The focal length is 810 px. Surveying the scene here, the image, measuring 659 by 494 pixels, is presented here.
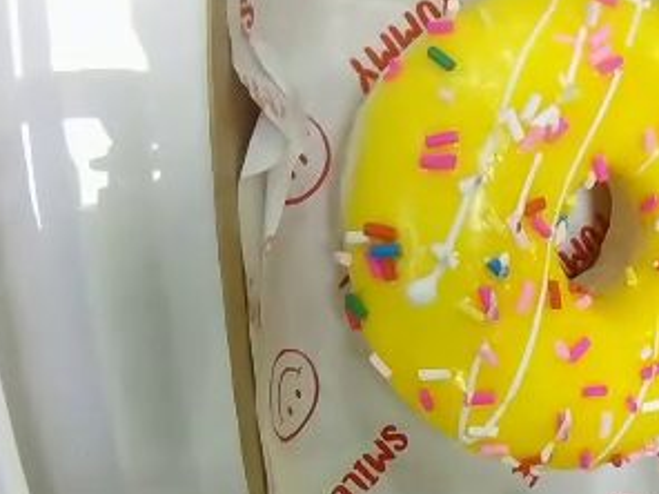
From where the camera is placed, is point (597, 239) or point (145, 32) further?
point (597, 239)

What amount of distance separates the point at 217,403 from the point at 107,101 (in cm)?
6.1

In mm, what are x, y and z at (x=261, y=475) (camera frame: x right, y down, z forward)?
(-12, 39, 135)

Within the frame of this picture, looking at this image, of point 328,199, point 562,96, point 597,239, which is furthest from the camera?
point 597,239

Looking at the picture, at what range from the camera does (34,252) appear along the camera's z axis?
0.456ft

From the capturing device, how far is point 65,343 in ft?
0.47

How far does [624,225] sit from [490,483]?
0.214 ft

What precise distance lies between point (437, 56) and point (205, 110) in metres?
0.04

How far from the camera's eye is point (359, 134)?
13.4 cm

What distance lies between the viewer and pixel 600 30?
0.13m

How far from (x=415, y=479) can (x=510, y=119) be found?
8.3 cm

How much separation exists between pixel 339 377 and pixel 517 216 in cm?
5.2

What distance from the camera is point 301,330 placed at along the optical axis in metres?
0.15

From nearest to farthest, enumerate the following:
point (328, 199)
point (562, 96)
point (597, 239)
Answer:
point (562, 96)
point (328, 199)
point (597, 239)

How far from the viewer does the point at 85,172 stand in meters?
0.14

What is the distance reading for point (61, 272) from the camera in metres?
0.14

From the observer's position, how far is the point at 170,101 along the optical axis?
0.462 feet

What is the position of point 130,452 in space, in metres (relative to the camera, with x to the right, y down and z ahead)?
(-0.040, 0.040, 0.151)

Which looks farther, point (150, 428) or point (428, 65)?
point (150, 428)

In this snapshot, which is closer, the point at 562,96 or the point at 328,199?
the point at 562,96

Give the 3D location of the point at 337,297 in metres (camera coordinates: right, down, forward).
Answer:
(0.001, 0.009, 0.150)

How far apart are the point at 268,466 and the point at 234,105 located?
0.225 feet

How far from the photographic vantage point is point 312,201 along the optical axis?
0.477ft
